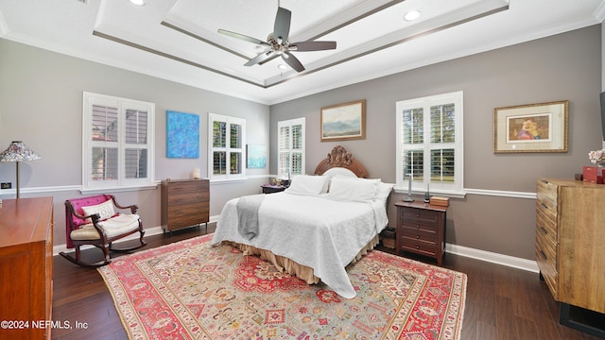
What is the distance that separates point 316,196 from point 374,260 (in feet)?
4.62

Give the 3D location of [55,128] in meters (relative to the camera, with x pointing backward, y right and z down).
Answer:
(-3.35, -3.56, -0.59)

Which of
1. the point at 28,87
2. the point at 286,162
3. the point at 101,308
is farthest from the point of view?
the point at 286,162

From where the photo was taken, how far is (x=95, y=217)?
115 inches

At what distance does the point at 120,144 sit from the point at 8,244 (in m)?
3.37

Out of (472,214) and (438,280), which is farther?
(472,214)

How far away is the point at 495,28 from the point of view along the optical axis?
9.30ft

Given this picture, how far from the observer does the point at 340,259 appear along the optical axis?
251 cm

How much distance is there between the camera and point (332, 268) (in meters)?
2.41

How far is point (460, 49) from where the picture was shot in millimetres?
3344

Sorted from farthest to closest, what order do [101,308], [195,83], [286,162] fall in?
[286,162] → [195,83] → [101,308]

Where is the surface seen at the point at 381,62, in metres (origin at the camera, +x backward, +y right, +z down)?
(-3.82, 1.30, -1.76)

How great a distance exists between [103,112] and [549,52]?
20.7 ft

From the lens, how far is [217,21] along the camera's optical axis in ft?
9.85

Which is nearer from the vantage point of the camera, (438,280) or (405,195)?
(438,280)

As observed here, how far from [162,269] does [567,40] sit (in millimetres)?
5581

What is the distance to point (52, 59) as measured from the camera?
3312 mm

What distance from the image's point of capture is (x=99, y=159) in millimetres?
3717

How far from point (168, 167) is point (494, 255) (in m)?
5.51

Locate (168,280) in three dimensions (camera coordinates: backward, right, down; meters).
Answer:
(-2.61, -1.50, 1.24)

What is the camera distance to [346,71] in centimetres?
421

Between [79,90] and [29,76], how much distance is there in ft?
1.63
